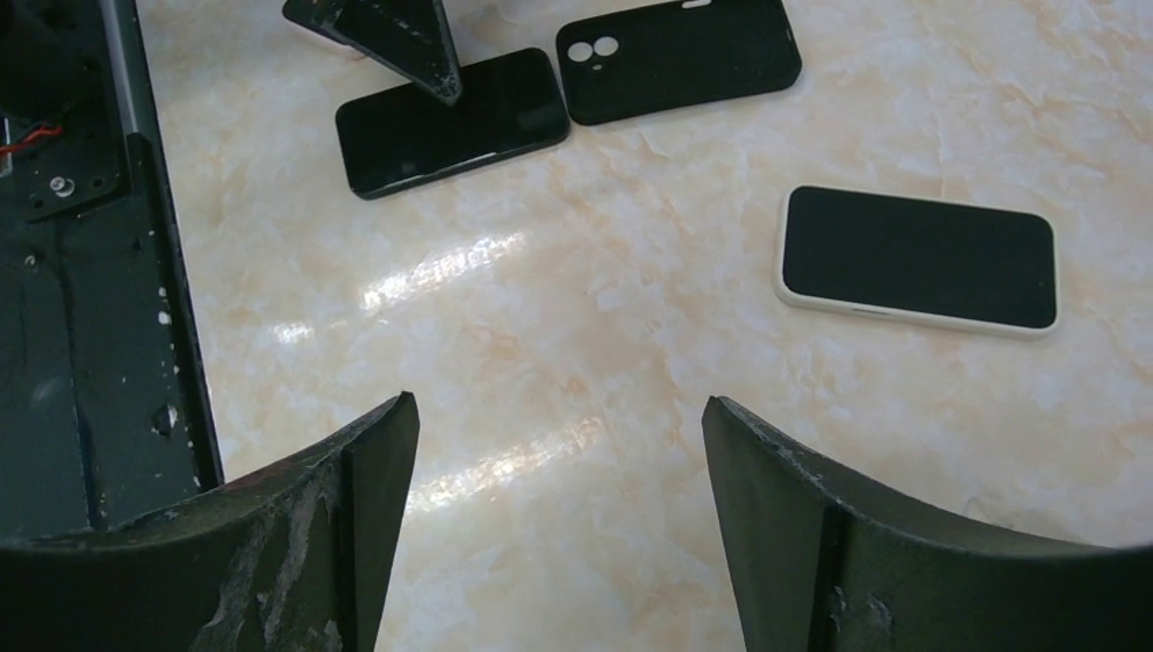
Tell me how long the white case is, end to end. Give it in centimetres.
14.8

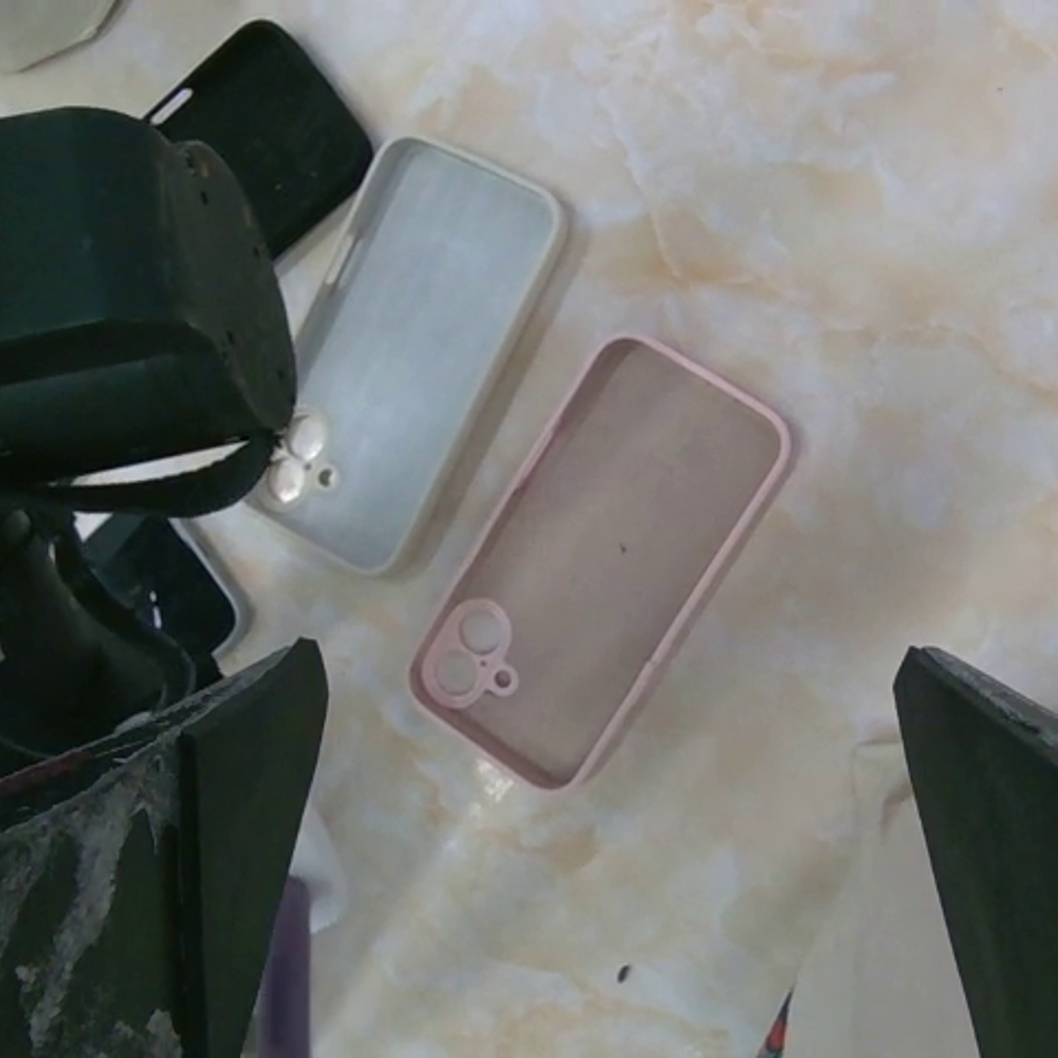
Tell me how long the empty pink case at (618, 532) is, end to end. Give it in centimetres.
15.5

